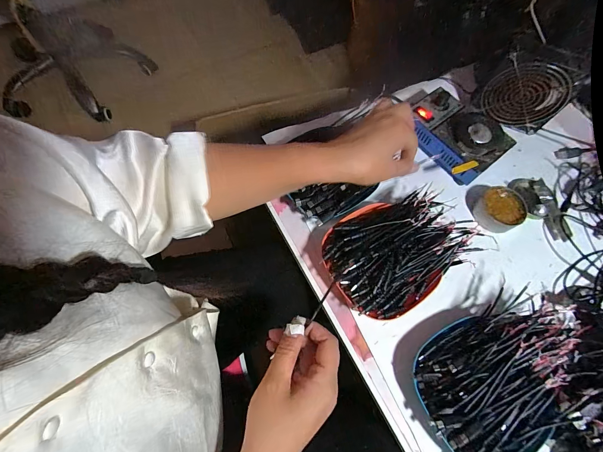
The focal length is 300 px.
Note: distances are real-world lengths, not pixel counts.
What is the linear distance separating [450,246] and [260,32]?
1292 mm

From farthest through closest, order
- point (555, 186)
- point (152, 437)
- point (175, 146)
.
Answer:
point (555, 186)
point (175, 146)
point (152, 437)

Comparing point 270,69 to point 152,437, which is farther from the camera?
point 270,69

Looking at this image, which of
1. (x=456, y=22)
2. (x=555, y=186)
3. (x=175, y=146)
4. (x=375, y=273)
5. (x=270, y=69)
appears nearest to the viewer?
(x=175, y=146)

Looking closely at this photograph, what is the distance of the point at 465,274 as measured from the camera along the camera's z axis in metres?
0.41

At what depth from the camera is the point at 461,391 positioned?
322 millimetres

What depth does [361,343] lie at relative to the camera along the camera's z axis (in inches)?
14.58

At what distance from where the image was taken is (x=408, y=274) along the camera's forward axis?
1.207ft

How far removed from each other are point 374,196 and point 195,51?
1296mm

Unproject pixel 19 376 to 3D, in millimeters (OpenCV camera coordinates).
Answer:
(-152, 81, 163)

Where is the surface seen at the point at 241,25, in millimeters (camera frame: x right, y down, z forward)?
(-253, -842, 1271)

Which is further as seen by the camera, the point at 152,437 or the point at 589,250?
the point at 589,250

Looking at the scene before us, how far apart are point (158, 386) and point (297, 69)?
4.659 ft

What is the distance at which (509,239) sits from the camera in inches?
17.20

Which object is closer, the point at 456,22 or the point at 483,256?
the point at 483,256

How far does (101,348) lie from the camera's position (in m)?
0.21

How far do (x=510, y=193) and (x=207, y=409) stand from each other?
0.48 metres

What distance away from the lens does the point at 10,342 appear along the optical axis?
0.17 meters

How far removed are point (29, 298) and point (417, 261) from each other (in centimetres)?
35.9

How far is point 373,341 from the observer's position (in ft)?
1.22

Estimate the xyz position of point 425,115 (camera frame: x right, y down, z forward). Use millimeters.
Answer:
(191, -170, 465)

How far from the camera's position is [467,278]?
0.41 metres

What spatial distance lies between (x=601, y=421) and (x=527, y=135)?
1.367 feet
